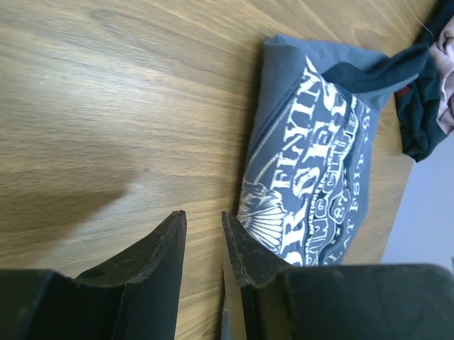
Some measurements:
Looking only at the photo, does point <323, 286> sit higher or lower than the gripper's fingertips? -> Lower.
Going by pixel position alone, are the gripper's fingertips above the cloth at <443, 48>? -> No.
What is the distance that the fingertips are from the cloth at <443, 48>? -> 17.0 inches.
